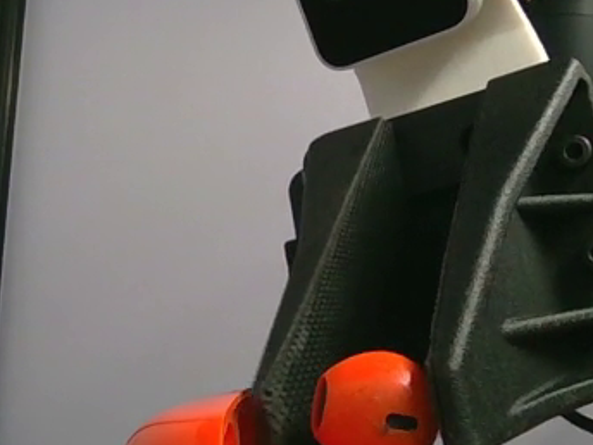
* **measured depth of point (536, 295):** 0.120 m
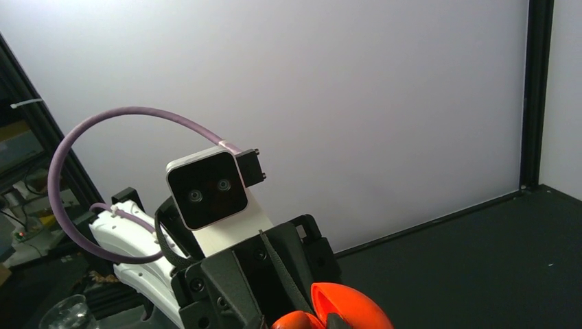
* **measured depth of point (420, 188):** 0.747 m
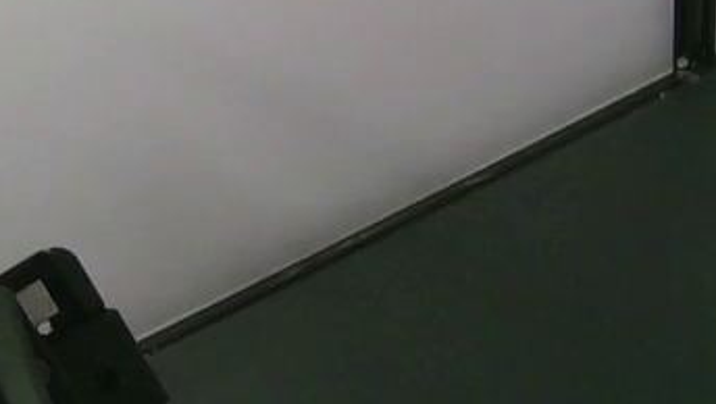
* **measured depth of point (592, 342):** 0.649 m
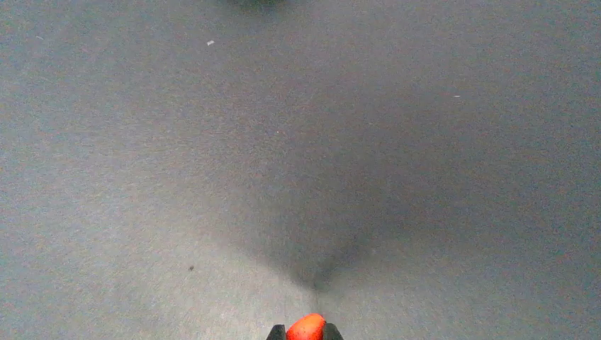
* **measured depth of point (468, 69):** 0.132 m
